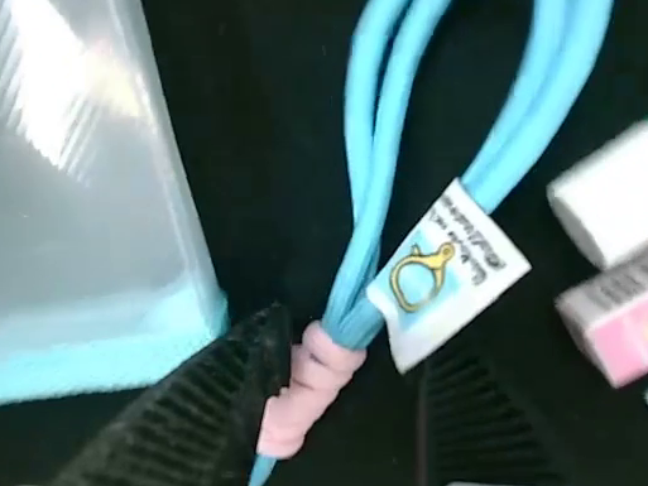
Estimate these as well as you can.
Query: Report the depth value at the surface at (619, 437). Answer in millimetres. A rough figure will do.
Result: 142
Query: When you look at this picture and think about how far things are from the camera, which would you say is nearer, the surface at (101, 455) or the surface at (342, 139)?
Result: surface at (101, 455)
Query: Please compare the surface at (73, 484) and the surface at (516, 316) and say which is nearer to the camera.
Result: surface at (73, 484)
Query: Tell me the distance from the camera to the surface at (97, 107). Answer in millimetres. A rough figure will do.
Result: 125
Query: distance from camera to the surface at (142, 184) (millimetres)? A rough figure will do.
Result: 129
